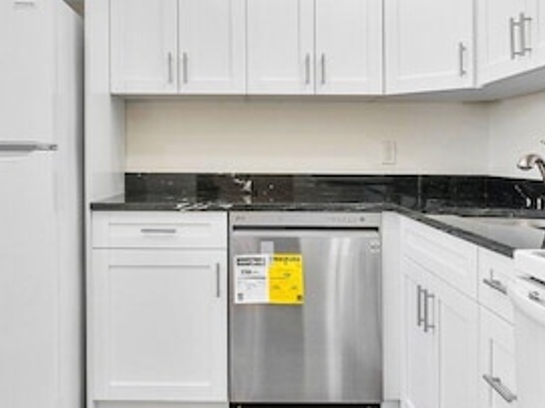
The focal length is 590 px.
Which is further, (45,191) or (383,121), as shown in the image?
(383,121)

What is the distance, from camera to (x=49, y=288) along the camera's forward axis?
222 cm

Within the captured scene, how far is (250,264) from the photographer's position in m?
2.54

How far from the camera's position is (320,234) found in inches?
100

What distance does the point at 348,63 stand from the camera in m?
2.76

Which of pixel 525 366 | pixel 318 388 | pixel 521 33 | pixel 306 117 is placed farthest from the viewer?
pixel 306 117

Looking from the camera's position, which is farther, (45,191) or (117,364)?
(117,364)

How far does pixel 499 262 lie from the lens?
1488mm

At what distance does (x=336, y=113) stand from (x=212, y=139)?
0.67 meters

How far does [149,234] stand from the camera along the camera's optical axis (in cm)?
254

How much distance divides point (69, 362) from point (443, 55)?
79.4 inches

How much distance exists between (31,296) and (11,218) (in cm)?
30

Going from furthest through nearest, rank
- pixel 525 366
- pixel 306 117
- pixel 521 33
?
pixel 306 117 → pixel 521 33 → pixel 525 366

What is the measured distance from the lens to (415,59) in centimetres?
263

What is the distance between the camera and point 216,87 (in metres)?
2.74

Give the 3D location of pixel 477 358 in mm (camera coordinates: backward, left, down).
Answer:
(-1671, -566, 420)

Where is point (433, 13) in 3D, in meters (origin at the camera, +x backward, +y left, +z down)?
(-2.54, -0.71, -0.85)

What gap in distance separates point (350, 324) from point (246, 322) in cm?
45

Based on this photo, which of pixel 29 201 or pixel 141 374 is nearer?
pixel 29 201

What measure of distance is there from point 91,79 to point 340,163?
4.39 ft

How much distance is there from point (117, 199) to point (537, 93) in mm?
1986

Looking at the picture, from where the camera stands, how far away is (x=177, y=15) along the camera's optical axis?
2.70 m

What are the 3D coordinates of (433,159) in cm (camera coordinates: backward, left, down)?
(-311, -85, -25)
